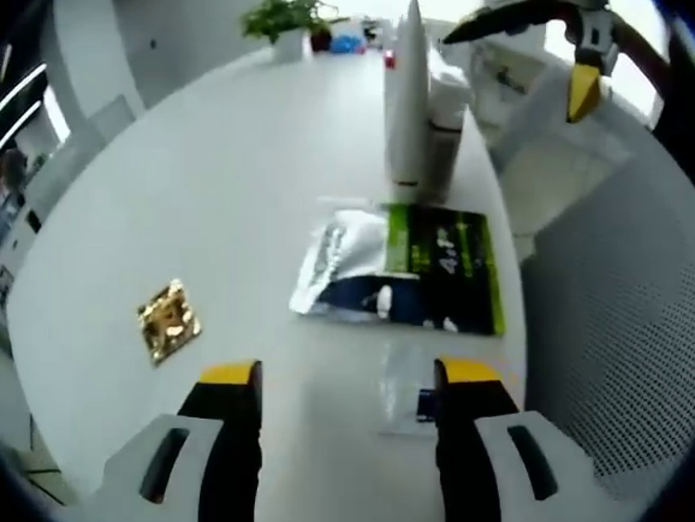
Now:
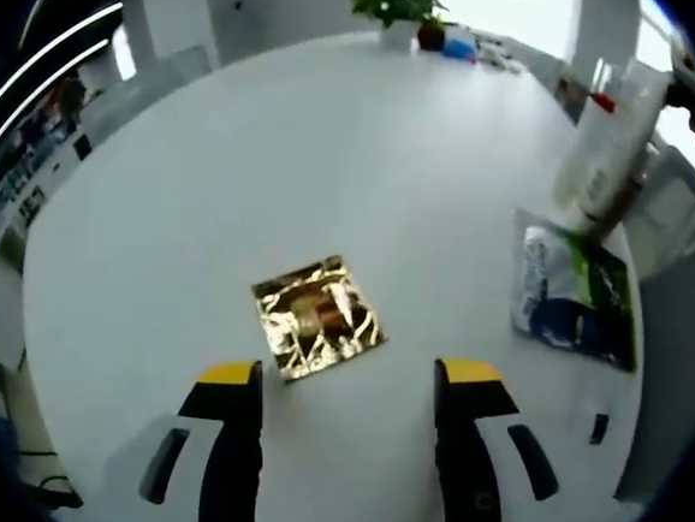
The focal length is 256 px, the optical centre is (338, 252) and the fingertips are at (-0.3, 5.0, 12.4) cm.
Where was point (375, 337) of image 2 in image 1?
[194, 336]
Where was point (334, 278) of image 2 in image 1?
[175, 296]
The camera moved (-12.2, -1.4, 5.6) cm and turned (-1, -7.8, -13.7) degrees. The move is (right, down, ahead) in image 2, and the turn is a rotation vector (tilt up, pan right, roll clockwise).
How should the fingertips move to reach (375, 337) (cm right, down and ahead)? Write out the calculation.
Match in image 1: (194, 336)
Lens distortion: too large to triangulate
Estimated depth ≈ 13.4 cm
Right of the camera ≈ 2.0 cm
Down from the camera ≈ 4.6 cm
Offset = (right, down, depth) - fingertips = (2.0, 4.6, 13.4) - (-0.3, 5.0, 12.4) = (2.3, -0.4, 1.0) cm
Between the fingers? maybe
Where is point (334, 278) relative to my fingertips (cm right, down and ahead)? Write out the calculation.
Match in image 1: (175, 296)
Lens distortion: too large to triangulate
Estimated depth ≈ 15.8 cm
Right of the camera = (x - centre x) · depth / focal length = (334 - 338) · 15.8 / 256 = -0.2 cm
Down from the camera = (y - centre y) · depth / focal length = (278 - 252) · 15.8 / 256 = 1.6 cm
Offset = (right, down, depth) - fingertips = (-0.2, 1.6, 15.8) - (-0.3, 5.0, 12.4) = (0.1, -3.4, 3.4) cm
Between the fingers? no
